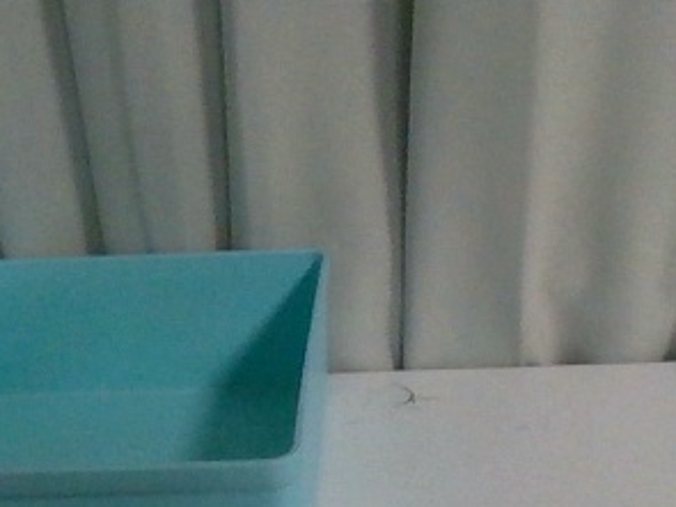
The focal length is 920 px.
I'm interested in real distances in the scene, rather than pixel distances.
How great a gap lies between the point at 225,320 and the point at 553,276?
226 millimetres

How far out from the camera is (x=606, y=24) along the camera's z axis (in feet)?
1.82

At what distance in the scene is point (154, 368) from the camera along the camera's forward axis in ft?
2.10

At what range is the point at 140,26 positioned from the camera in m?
0.55

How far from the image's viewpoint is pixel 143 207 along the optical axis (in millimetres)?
604

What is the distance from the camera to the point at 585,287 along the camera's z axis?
2.090 feet

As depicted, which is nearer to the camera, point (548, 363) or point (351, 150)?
point (351, 150)

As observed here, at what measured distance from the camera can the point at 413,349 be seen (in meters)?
0.65

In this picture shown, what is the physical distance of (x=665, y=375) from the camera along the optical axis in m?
0.63

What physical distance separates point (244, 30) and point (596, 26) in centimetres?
20.7

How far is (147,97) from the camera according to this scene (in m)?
0.57

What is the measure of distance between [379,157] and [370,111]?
30 millimetres

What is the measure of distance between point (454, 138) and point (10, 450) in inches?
13.62

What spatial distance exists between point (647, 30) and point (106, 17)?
0.32m

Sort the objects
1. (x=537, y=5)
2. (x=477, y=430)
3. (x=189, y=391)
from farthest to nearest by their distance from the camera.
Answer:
1. (x=189, y=391)
2. (x=477, y=430)
3. (x=537, y=5)

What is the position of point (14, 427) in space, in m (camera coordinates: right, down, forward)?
(-0.217, 0.118, 0.615)

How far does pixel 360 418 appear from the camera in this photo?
23.60 inches

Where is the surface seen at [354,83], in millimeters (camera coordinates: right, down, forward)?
(10, -101, 569)

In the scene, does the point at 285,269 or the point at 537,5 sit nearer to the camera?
the point at 537,5

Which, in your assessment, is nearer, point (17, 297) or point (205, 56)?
point (205, 56)

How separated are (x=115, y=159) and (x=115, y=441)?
18.0 centimetres

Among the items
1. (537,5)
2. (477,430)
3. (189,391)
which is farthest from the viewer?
(189,391)

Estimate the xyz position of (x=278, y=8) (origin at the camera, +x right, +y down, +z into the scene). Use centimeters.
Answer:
(-3.3, -13.8, 54.4)
